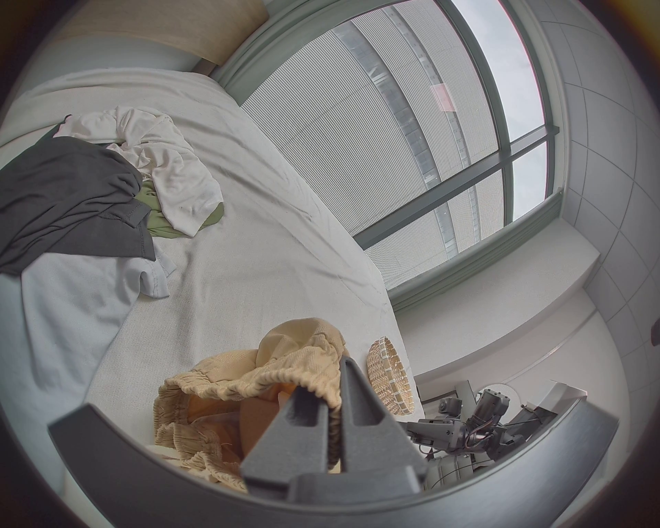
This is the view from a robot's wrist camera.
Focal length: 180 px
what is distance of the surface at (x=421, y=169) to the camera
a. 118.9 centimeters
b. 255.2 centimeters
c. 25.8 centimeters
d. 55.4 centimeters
a

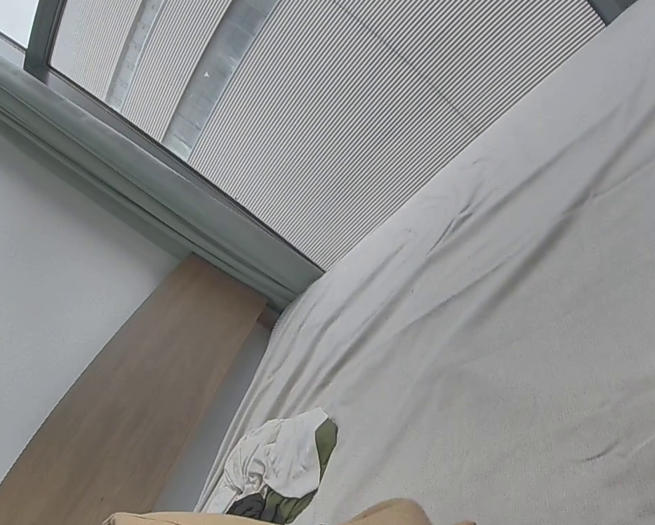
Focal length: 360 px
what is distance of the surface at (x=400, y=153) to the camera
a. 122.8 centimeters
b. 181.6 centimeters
a

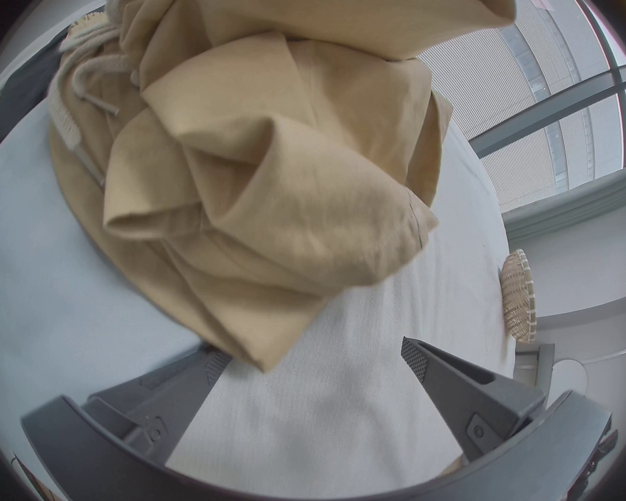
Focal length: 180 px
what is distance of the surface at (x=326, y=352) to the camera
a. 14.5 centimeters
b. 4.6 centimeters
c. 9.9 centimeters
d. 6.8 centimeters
c

